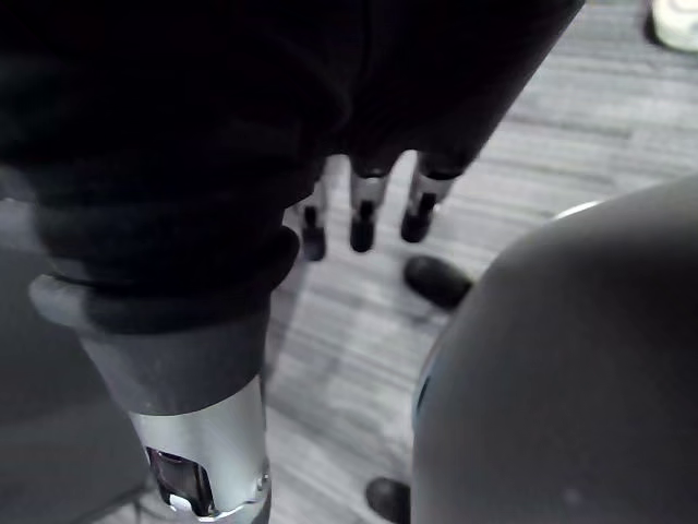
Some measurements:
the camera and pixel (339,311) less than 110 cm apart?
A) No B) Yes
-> B)
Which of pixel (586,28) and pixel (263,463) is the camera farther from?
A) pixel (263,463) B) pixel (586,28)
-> B)
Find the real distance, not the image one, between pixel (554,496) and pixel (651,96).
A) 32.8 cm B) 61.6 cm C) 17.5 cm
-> B)
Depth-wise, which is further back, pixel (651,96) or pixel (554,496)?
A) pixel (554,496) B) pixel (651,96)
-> B)
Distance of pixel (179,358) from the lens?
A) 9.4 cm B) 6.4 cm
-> B)
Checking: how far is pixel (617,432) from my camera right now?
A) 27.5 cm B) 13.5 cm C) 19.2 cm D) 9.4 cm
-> D)
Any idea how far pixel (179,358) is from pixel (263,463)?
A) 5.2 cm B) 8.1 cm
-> A)
